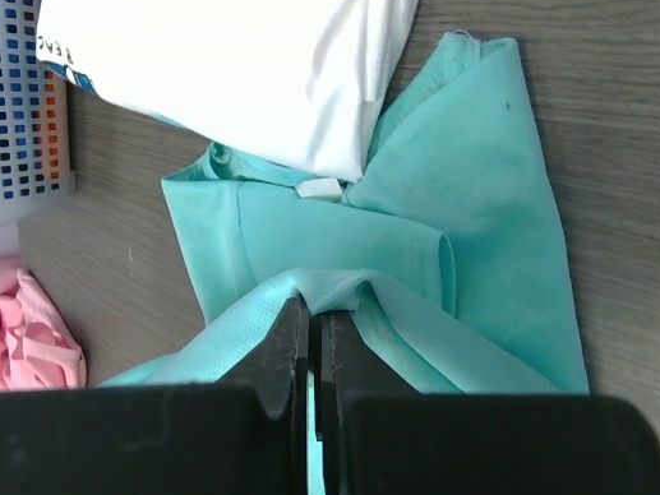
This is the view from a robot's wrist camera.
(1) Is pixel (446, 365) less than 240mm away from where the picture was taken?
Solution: yep
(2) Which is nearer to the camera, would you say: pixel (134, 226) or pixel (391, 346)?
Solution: pixel (391, 346)
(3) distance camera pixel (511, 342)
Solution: 205mm
